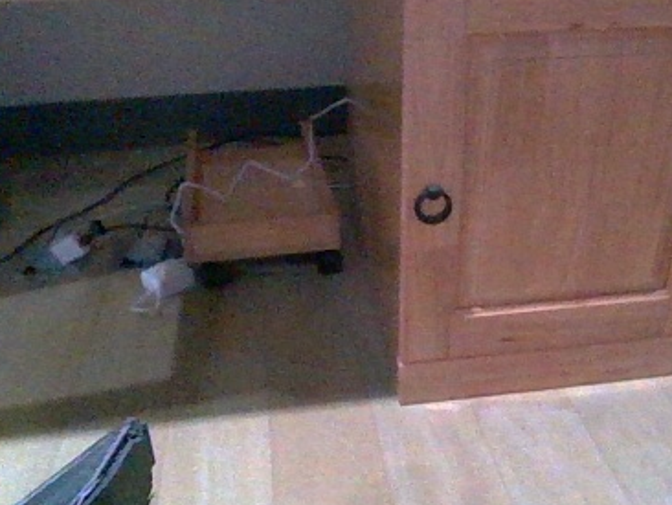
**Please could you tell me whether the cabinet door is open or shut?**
Shut

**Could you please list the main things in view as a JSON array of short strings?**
["wooden cabinet", "dark ring pull", "low wooden stand", "white cord", "dark cables", "white plugs or adapters", "wooden floor", "dark baseboard", "wall", "dark gripper part"]

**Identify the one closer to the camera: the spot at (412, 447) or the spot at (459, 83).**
the spot at (459, 83)

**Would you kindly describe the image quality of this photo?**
Grainy and slightly blurry

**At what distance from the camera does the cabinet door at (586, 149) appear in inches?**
about 31.3 inches

